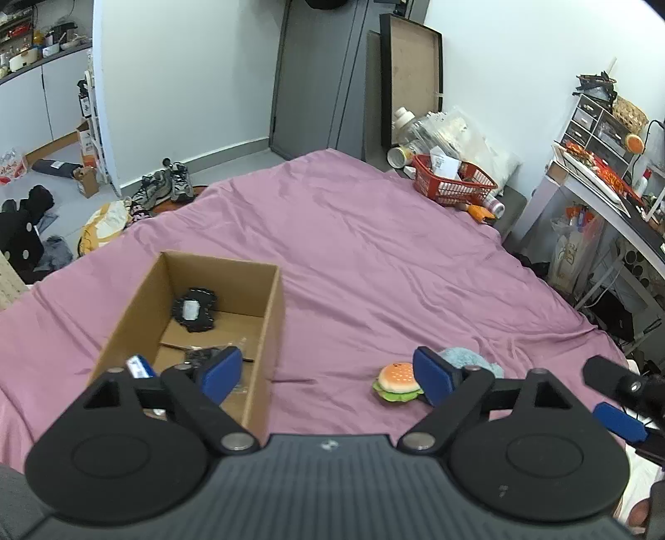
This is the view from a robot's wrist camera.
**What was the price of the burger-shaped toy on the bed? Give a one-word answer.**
Unknown

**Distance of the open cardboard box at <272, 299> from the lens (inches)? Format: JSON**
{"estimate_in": 11.9}

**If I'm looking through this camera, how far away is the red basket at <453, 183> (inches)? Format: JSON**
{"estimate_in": 24.9}

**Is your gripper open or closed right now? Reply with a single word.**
Open

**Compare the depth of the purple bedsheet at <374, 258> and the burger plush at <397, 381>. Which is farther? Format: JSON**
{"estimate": "purple bedsheet"}

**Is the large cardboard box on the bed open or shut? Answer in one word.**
Open

